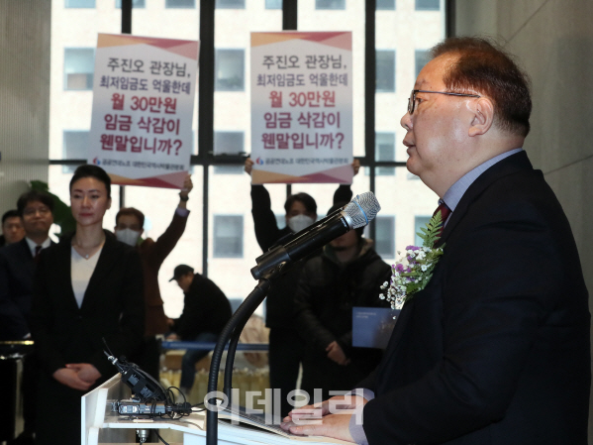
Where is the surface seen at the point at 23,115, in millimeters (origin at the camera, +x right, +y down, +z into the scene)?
(-2928, -1146, 7225)

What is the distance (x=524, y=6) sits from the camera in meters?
4.08

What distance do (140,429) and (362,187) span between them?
19.4ft

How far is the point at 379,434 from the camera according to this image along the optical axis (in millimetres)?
1241

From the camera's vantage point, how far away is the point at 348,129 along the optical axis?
501 cm

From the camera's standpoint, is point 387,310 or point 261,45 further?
point 261,45

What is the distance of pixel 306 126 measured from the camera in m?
4.99

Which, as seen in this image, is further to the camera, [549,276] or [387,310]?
[387,310]

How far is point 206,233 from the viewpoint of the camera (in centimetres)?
727

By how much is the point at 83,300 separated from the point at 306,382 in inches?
62.7

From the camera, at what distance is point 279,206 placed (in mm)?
7228

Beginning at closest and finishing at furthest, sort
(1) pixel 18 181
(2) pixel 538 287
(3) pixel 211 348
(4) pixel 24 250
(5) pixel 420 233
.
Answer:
1. (2) pixel 538 287
2. (5) pixel 420 233
3. (4) pixel 24 250
4. (3) pixel 211 348
5. (1) pixel 18 181

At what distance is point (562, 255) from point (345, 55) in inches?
164

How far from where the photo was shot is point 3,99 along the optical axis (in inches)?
272

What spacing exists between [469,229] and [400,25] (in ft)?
21.6

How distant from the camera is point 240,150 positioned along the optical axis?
7349mm

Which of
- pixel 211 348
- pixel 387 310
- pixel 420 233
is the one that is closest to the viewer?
pixel 420 233

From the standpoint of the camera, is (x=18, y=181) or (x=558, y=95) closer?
(x=558, y=95)

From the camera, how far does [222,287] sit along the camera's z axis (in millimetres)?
7283

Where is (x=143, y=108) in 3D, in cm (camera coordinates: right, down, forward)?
(-110, -82, 487)

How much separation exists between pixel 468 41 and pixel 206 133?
6007mm

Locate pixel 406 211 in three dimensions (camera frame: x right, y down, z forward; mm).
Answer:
(1165, -116, 7231)

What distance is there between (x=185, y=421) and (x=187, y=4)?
6.78 m
